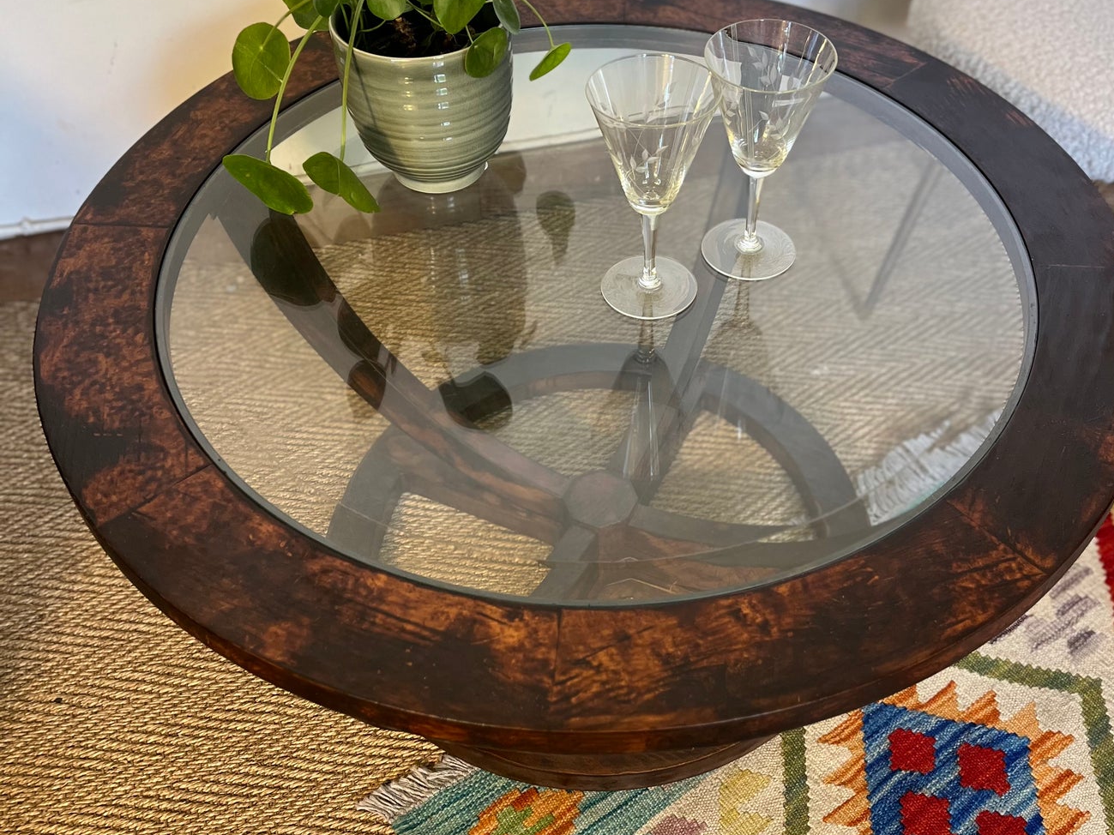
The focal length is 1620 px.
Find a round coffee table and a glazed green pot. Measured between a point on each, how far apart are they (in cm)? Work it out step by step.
Round coffee table: at (588, 438), depth ≈ 101.5 cm
Glazed green pot: at (427, 117), depth ≈ 113.4 cm
Difference in the image plane ≈ 25.0 cm
Depth difference = 113.4 - 101.5 = 11.9 cm
Total distance = sqrt(difference in the image plane^2 + depth difference^2) = sqrt(25.0^2 + 11.9^2) = 27.7 cm
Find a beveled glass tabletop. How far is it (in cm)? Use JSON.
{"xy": [572, 395], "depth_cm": 104.5}
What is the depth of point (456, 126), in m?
1.148
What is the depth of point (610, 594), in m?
0.924
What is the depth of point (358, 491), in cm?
98.2
